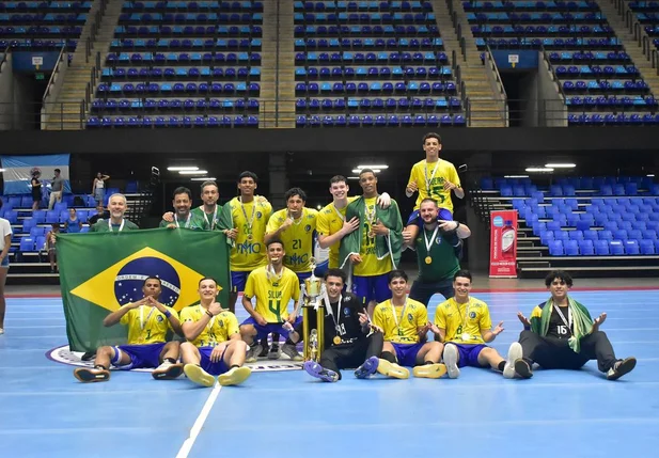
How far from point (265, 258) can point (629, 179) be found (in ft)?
64.7

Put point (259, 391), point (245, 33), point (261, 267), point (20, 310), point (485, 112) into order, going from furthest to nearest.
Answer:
point (245, 33)
point (485, 112)
point (20, 310)
point (261, 267)
point (259, 391)

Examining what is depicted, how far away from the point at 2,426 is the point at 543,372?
4.77 meters

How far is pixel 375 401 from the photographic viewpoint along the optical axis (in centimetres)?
566

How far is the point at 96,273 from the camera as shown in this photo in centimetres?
782

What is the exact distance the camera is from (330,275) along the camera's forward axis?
690 centimetres

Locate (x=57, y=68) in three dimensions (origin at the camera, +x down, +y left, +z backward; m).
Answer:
(-5.89, 10.02, -26.31)

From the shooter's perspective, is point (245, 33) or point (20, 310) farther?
point (245, 33)

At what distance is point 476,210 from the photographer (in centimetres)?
2189

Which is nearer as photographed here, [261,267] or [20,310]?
[261,267]

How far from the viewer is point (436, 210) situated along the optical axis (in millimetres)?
7730

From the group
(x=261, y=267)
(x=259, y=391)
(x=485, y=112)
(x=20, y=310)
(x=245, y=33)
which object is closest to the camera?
(x=259, y=391)

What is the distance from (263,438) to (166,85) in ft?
76.0

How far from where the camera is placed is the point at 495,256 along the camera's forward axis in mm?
19344

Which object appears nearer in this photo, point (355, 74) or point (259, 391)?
point (259, 391)

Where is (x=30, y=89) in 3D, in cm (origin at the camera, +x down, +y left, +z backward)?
(-586, 1252, -2995)

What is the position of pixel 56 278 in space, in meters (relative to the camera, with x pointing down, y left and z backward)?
(1.30, 7.24, -18.94)

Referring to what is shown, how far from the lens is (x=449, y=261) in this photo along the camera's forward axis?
7.79 meters

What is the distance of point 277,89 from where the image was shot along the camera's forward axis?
961 inches

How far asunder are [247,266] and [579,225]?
15651 mm

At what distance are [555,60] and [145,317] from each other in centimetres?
2500

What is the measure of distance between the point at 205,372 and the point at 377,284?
7.37 ft

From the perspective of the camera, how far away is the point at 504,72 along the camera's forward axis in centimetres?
2930
